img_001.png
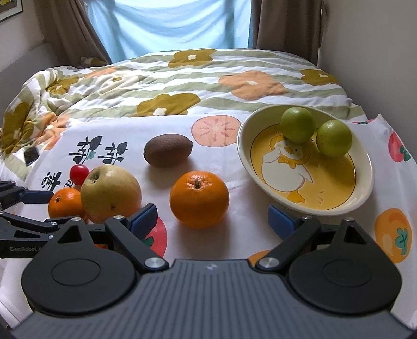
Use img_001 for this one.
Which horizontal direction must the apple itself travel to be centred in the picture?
right
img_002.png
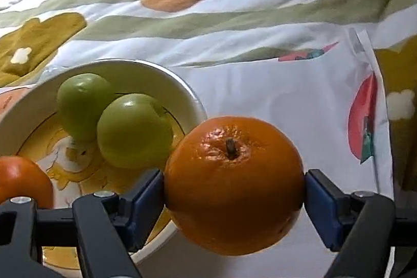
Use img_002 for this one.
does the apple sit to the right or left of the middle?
left
